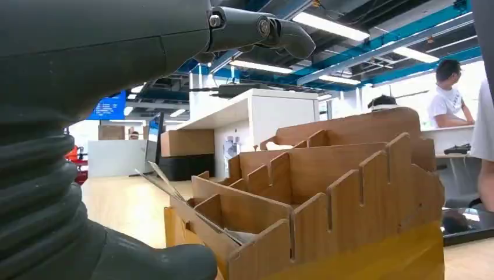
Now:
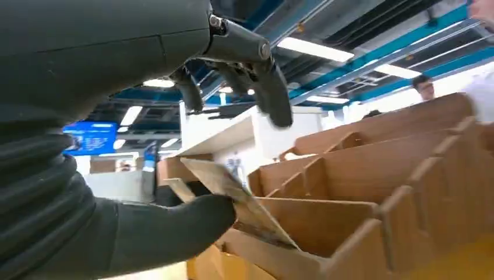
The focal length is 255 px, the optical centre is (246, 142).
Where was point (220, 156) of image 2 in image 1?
[221, 133]
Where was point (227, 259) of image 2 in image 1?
[189, 235]
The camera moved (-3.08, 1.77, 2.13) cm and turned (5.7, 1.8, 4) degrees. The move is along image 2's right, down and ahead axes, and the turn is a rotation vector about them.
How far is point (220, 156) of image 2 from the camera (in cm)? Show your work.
In image 1: (221, 133)
Lens distortion: small
Without the rotation = (221, 133) rotated by (-5.7, -1.8, -4) degrees = (213, 160)
Disparity in x = 213 - 220 = -7 px, too small to triangulate
Estimated depth: about 104.4 cm
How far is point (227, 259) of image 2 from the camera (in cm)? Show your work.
In image 1: (189, 235)
Lens distortion: small
Without the rotation = (189, 235) rotated by (-5.7, -1.8, -4) degrees = (186, 270)
Disparity in x = 186 - 227 = -41 px
Pixels from centre = 186 - 246 = -60 px
Depth = (focal length * move right - pixels from centre * move ahead) / disparity = (255 * (-3.08) - (-60) * 2.13) / (-41) = (-785.4 - (-127.8)) / (-41) = -657.6 / (-41) = 16.0 cm
